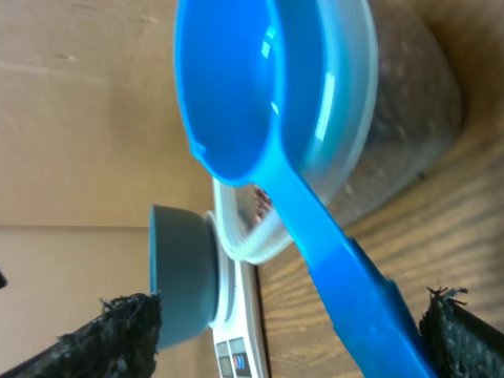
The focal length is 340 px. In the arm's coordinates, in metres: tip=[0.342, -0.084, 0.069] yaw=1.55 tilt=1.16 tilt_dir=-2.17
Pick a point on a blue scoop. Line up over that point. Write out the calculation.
Blue scoop: pixel (250, 50)
Spot straight below the gripper: (486, 287)
Error right in the picture ~ -0.073 m
Error up in the picture ~ 0.112 m
Picture right, in the arm's axes = (cos(yaw), sin(yaw)) = (cos(1.55), sin(1.55)) = (0.021, 1.000)
Picture up, in the arm's axes = (-sin(yaw), cos(yaw)) = (-1.000, 0.021)
Move = error right * picture right + error up * picture up = -0.073 * (0.021, 1.000) + 0.112 * (-1.000, 0.021) = (-0.114, -0.071) m
Goal = tip + move = (0.342, -0.084) + (-0.114, -0.071) = (0.228, -0.155) m
Distance to move = sqrt((-0.114)**2 + (-0.071)**2) = 0.134 m
Lined up to begin with (within 0.02 m)? 0.134 >= 0.02, so no
